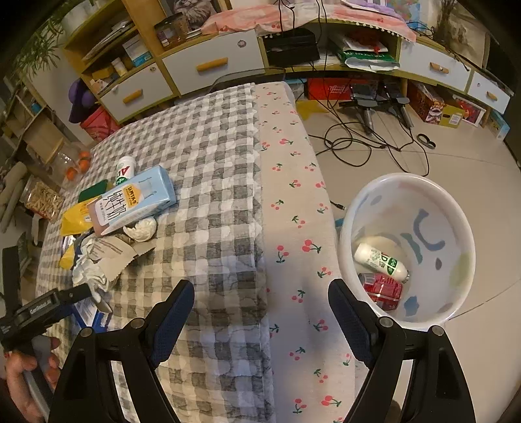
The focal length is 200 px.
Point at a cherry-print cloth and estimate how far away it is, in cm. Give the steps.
Pixel: (293, 202)
Endpoints: (263, 256), (336, 250)
Span in pixels = sqrt((336 - 263)^2 + (256 - 250)^2) = 73 px
Actual span ≈ 7.0 cm
Distance = focal length * actual span / span in pixels = 200 * 7.0 / 73 = 19.2 cm
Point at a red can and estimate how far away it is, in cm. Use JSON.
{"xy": [383, 288], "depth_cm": 27.4}
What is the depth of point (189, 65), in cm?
52.8
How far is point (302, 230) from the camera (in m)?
0.20
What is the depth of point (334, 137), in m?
0.64
